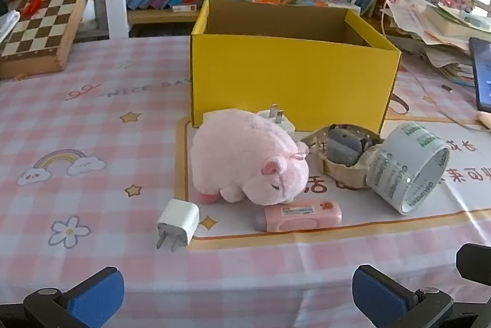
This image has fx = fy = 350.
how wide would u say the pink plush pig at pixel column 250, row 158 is 100 mm or so.
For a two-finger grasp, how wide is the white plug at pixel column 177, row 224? 31 mm wide.
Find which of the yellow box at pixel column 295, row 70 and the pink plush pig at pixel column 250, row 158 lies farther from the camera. The yellow box, I'd say.
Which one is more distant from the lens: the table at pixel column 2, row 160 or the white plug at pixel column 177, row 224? Looks like the table.
